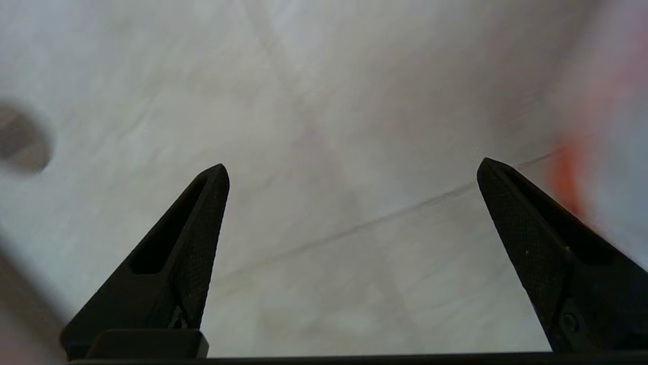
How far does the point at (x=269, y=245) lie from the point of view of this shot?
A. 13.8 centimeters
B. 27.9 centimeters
B
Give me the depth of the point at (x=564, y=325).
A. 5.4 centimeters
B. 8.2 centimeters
B
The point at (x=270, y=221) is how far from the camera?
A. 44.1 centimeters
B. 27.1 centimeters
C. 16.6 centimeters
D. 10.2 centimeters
B
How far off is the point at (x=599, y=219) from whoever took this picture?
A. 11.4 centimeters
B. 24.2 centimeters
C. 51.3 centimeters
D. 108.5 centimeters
B
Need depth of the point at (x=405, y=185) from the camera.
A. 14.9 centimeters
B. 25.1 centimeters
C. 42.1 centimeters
B
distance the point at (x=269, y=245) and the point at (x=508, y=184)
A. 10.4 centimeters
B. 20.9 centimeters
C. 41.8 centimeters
B
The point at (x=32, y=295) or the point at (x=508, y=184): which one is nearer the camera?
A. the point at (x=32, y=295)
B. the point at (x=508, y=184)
B
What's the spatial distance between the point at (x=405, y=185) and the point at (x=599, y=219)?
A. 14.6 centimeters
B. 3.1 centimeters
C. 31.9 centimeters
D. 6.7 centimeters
A
